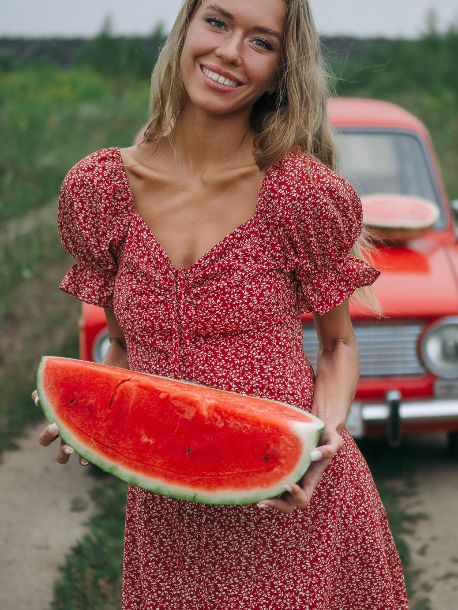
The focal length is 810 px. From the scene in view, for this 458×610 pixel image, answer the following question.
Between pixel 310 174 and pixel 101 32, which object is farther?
pixel 101 32

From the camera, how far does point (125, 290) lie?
78.1 inches

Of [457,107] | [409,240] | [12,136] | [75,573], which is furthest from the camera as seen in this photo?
[457,107]

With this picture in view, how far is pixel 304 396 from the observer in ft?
6.57

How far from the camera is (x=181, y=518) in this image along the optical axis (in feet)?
6.37

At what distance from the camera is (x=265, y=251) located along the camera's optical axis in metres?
1.94

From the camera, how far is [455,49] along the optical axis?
2739cm

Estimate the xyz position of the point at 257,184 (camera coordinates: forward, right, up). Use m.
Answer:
(2.01, 0.07, 0.30)

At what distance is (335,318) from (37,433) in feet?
14.5

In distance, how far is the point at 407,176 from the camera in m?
5.94

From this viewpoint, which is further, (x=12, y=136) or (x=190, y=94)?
(x=12, y=136)

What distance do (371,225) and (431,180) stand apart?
1.00 meters

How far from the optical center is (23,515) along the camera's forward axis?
191 inches

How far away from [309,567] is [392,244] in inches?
149

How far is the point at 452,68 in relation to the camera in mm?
24863

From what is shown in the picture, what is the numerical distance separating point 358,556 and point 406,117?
491 centimetres

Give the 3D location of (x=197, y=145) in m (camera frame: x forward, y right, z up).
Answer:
(2.10, -0.08, 0.41)

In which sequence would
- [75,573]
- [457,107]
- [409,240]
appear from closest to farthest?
[75,573]
[409,240]
[457,107]

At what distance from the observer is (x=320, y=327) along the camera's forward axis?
213cm

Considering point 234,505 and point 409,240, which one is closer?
point 234,505

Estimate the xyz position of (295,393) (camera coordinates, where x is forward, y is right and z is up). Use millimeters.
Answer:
(1974, 164, -217)

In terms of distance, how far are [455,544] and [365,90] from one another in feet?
85.5

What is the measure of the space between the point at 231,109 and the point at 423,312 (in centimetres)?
296
